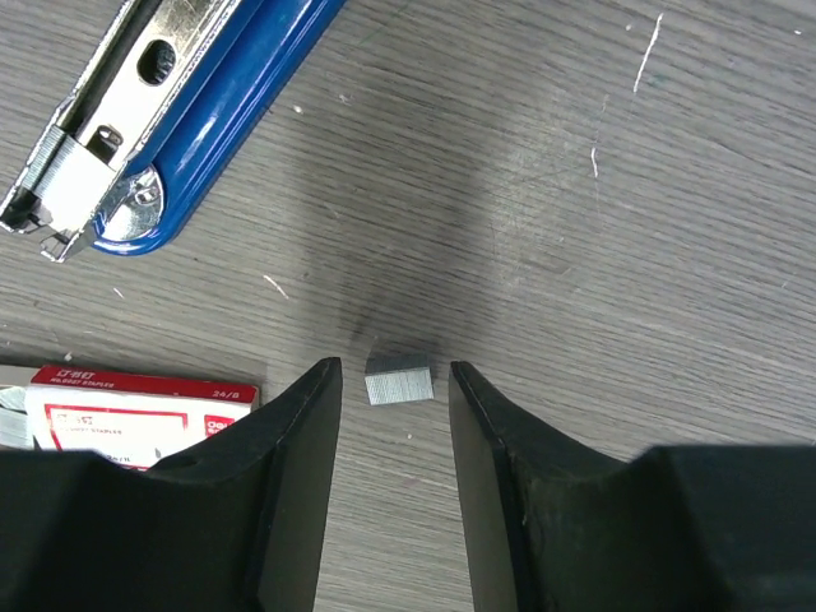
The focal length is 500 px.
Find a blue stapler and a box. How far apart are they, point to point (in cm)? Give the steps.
Blue stapler: at (182, 75), depth ≈ 9.7 cm
Box: at (134, 420), depth ≈ 15.8 cm
Difference in the image plane ≈ 9.1 cm
Depth difference = 15.8 - 9.7 = 6.1 cm
Total distance = sqrt(difference in the image plane^2 + depth difference^2) = sqrt(9.1^2 + 6.1^2) = 11.0 cm
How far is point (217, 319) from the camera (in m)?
0.15
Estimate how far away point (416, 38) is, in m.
0.12
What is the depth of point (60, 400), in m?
0.15
